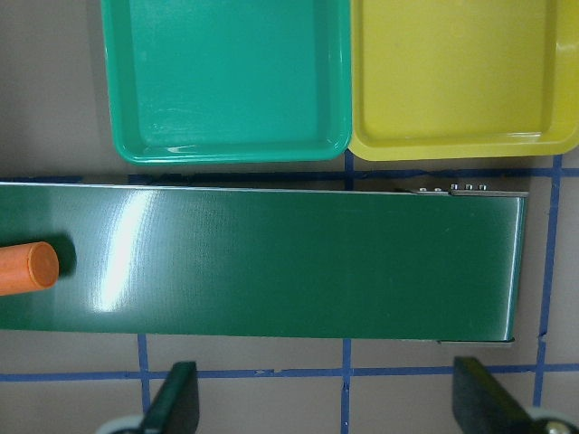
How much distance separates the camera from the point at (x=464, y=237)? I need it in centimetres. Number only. 41.3
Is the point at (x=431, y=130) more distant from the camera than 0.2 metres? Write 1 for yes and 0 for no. 1
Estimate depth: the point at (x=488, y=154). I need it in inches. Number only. 17.4
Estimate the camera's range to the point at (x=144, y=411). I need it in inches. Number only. 20.4
